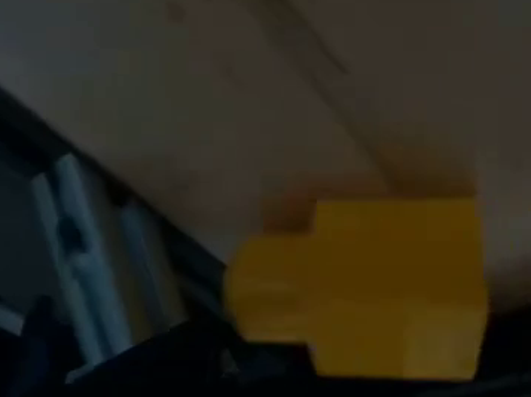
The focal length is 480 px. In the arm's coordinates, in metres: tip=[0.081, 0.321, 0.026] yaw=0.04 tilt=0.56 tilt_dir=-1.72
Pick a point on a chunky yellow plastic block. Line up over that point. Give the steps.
Chunky yellow plastic block: pixel (368, 283)
Where the gripper would land: (382, 330)
Gap right in the image ≈ -0.004 m
Gap up in the image ≈ 0.013 m
Image right, in the arm's axes = (cos(yaw), sin(yaw)) = (cos(0.04), sin(0.04)) = (0.999, 0.040)
Image up, in the arm's axes = (-sin(yaw), cos(yaw)) = (-0.040, 0.999)
Move = gap right · image right + gap up · image up = -0.004 · (0.999, 0.040) + 0.013 · (-0.040, 0.999) = (-0.005, 0.013) m
Target = tip + move = (0.081, 0.321) + (-0.005, 0.013) = (0.076, 0.334) m
Length of the move = √((-0.005)² + 0.013²) = 0.014 m
Already lined up (within 0.02 m)? 0.014 < 0.02, so yes
